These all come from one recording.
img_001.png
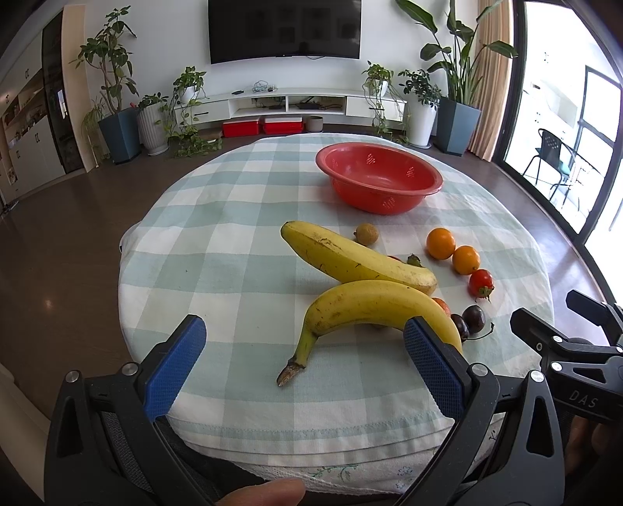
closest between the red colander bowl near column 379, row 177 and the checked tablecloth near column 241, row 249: checked tablecloth
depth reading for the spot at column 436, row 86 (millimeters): 1495
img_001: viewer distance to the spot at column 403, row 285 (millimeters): 167
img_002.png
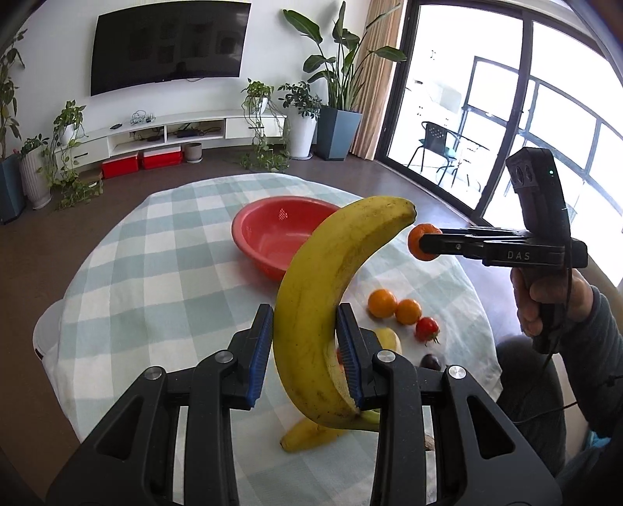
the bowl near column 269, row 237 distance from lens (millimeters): 387
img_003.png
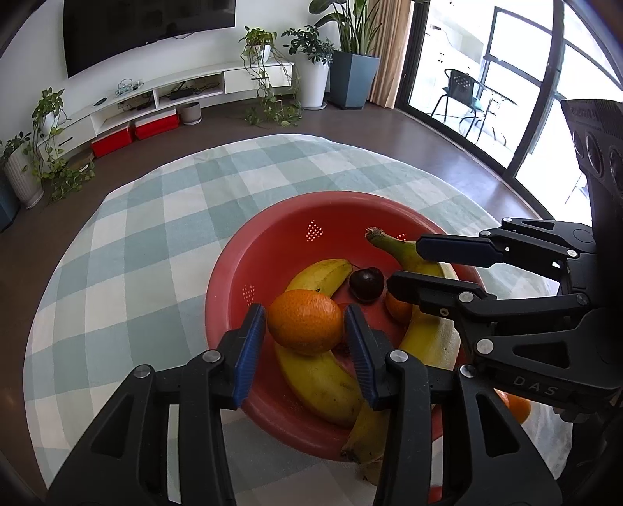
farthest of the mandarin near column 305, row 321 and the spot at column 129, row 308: spot at column 129, row 308
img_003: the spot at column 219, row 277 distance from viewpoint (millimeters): 138
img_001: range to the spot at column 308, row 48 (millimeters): 1525
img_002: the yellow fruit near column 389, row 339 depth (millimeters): 223
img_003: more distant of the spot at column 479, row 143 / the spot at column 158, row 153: spot at column 479, row 143
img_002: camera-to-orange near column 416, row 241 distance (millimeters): 209
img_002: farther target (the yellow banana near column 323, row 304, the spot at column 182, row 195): spot at column 182, row 195
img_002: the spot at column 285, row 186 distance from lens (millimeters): 565
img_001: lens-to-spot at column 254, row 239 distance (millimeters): 285
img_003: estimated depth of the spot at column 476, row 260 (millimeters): 120
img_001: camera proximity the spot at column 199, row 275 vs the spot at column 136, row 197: spot at column 199, row 275
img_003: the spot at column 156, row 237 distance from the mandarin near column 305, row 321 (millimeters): 207
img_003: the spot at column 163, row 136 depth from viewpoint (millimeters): 1359
